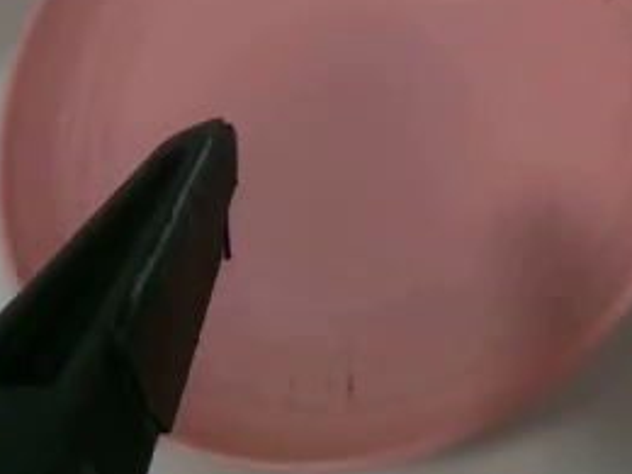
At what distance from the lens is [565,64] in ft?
0.652

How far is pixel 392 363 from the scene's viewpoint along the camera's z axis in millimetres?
196

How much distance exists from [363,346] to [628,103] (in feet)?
0.292

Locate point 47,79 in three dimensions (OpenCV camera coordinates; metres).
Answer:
(-0.078, -0.048, 0.252)

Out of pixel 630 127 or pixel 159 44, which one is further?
pixel 159 44

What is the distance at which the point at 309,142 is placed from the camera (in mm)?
224

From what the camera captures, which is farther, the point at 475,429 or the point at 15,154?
the point at 15,154

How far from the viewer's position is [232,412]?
7.97 inches

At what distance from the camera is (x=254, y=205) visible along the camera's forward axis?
22.5 centimetres

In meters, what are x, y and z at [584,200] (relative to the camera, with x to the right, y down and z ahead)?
(0.065, -0.009, 0.186)

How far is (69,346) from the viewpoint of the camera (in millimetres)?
93

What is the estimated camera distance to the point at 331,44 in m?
0.229

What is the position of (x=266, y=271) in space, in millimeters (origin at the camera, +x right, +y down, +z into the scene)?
(-12, 8, 218)

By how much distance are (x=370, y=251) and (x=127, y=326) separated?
12.2 cm

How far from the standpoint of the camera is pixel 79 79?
0.834ft

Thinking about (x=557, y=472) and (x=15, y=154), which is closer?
(x=557, y=472)

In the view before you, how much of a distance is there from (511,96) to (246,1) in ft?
0.290

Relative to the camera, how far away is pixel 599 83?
191 mm
